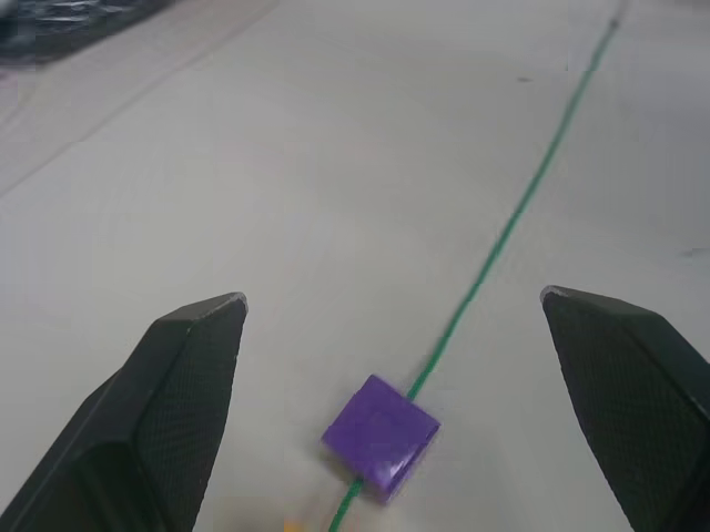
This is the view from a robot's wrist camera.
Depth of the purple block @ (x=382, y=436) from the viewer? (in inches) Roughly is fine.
5 in.
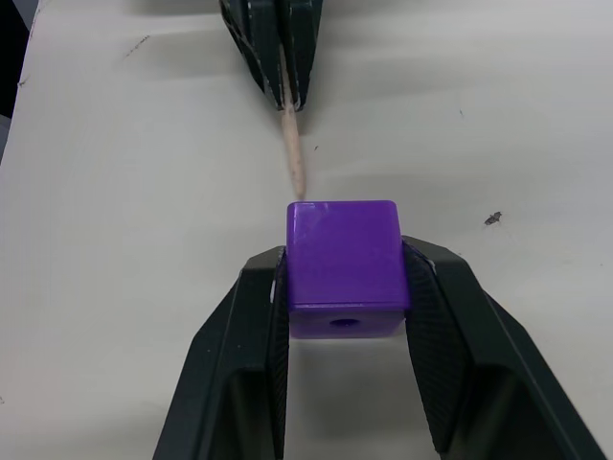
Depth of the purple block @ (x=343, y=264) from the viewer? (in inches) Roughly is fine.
3 in.
